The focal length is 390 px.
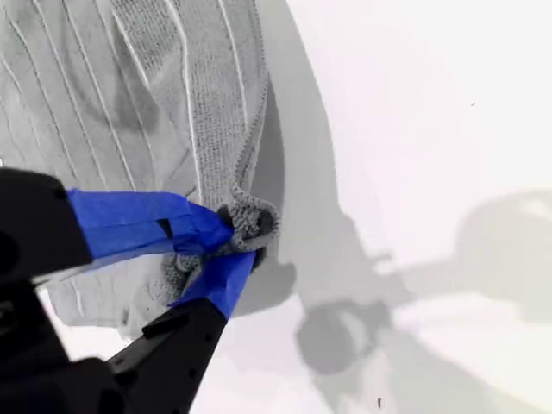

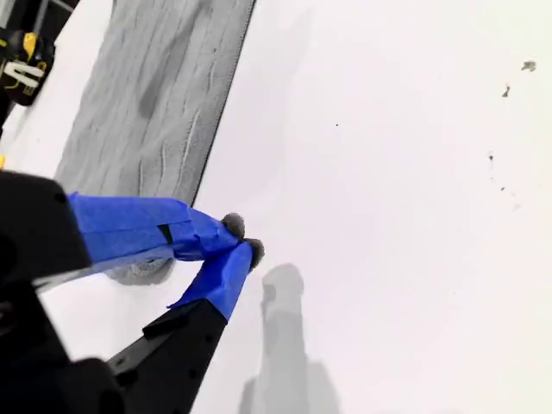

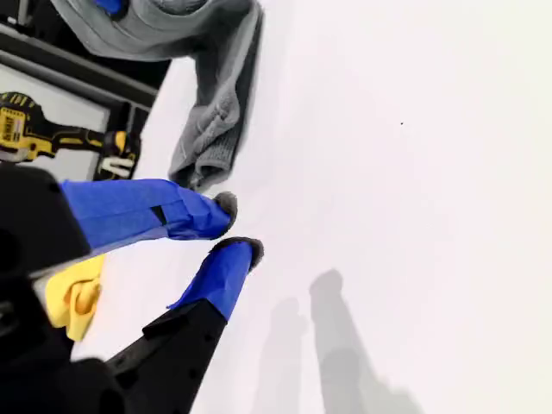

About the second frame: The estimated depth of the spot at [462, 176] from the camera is 124 mm.
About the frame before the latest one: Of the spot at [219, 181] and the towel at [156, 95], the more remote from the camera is the towel at [156, 95].
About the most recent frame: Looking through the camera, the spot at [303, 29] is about 243 mm away.
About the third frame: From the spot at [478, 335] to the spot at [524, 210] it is 37 mm.
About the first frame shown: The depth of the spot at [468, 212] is 171 mm.
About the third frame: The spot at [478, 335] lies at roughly 109 mm from the camera.
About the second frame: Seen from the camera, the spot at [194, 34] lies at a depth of 261 mm.
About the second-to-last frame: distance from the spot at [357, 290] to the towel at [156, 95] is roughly 211 mm
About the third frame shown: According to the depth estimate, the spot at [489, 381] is 103 mm from the camera.
